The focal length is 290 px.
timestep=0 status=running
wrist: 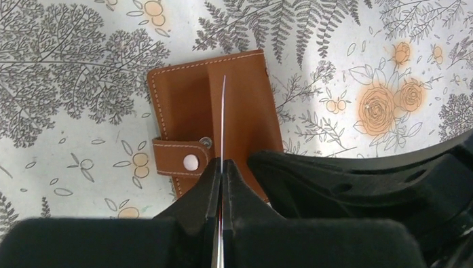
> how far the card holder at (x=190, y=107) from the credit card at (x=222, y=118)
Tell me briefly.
2.2cm
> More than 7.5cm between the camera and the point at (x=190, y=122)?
yep
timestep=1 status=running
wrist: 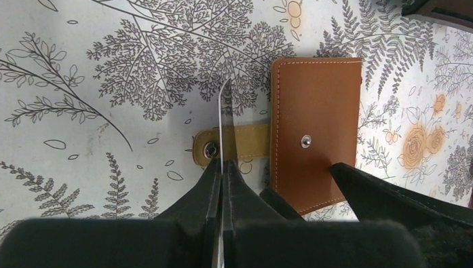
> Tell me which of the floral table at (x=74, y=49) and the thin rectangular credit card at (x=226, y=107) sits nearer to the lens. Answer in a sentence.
The closer one is the floral table.
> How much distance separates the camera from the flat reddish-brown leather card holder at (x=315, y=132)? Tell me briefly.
19.2cm, roughly.
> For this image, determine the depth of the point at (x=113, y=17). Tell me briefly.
Roughly 12.9cm from the viewpoint.
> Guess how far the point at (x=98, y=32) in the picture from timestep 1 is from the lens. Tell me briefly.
Roughly 12.7cm from the viewpoint.
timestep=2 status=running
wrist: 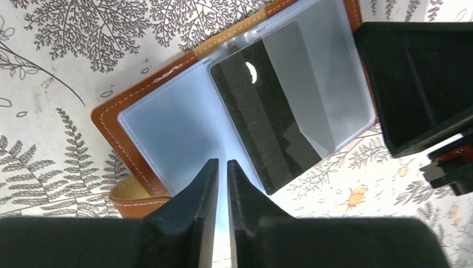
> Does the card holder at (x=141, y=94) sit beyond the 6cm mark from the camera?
yep
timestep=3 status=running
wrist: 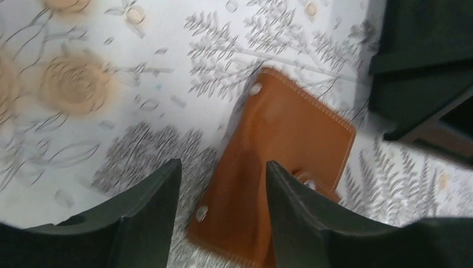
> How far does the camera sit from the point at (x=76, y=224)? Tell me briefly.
Somewhere near 6.6cm.
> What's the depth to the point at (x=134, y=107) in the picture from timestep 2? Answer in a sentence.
Its depth is about 14.0cm.
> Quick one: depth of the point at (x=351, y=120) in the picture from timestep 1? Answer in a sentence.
The point at (x=351, y=120) in the picture from timestep 1 sits about 20.9cm away.
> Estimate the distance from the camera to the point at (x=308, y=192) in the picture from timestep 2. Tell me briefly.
Approximately 20.8cm.
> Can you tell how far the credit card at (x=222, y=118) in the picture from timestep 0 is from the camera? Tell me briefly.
Roughly 18.6cm from the viewpoint.
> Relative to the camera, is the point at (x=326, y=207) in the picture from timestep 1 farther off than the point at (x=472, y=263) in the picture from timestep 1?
yep
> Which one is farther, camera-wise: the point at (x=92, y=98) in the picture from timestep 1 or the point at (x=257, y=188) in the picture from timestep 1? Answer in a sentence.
I'd go with the point at (x=257, y=188) in the picture from timestep 1.
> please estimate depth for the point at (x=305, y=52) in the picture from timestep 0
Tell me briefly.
Approximately 22.2cm.
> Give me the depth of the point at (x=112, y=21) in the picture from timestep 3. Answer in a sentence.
Its depth is about 13.3cm.
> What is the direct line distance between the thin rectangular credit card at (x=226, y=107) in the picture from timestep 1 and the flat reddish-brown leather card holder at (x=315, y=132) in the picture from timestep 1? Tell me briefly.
Roughly 6.5cm in a straight line.
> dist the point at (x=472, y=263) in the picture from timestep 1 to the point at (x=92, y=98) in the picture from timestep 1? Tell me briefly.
Roughly 18.8cm in a straight line.
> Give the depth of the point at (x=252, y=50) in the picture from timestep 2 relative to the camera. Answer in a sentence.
It's roughly 15.2cm from the lens.
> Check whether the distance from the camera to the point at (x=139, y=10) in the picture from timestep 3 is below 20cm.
yep
